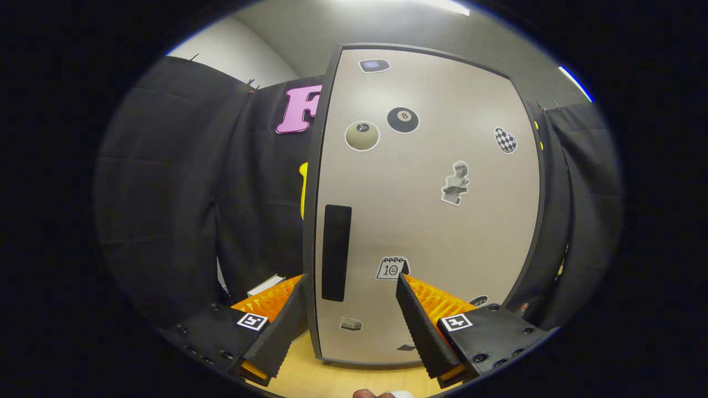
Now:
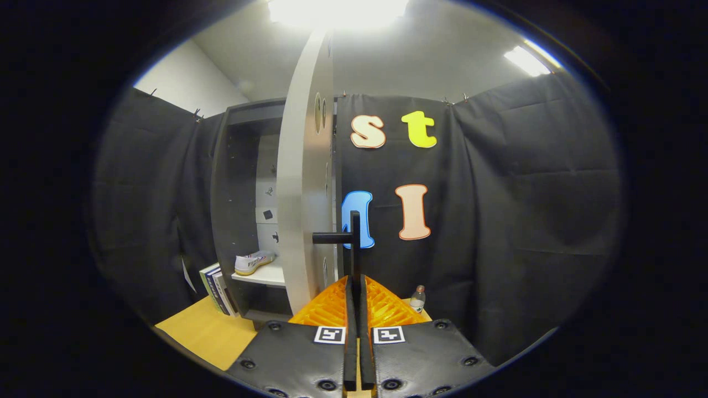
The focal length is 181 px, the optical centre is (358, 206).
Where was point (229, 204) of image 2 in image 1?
moved
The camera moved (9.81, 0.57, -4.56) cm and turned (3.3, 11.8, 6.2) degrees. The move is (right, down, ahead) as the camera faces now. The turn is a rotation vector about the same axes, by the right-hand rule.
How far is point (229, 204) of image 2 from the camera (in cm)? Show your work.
Match in image 1: it moved, so can't triangulate
Depth ≈ 15.5 cm
